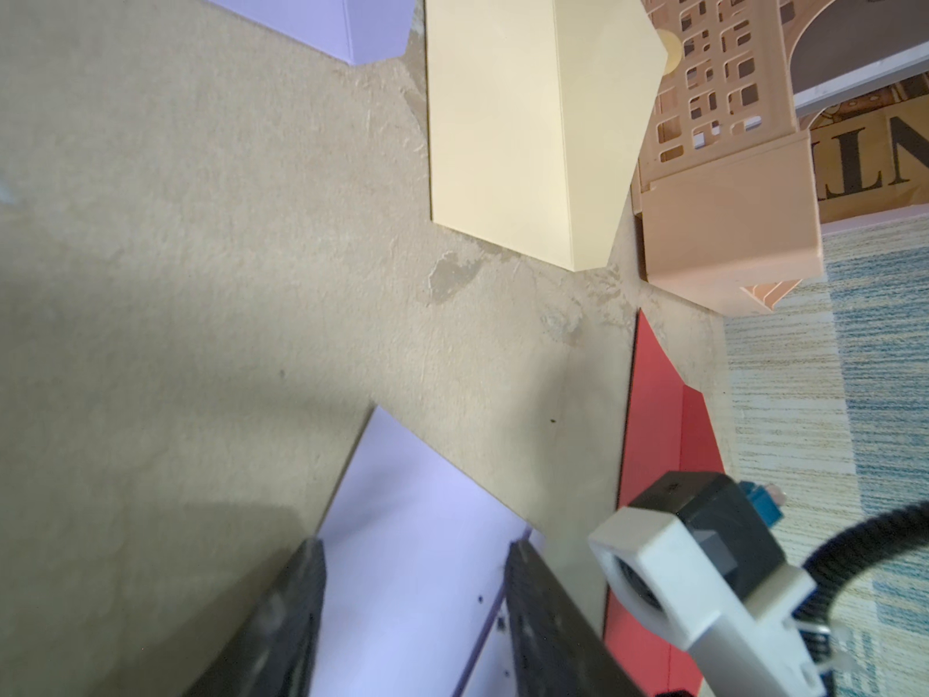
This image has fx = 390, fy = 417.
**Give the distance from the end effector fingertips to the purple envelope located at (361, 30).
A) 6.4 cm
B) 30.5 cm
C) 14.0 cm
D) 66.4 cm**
C) 14.0 cm

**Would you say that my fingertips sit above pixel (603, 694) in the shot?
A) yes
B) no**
A) yes

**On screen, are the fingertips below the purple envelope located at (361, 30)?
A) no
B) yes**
B) yes

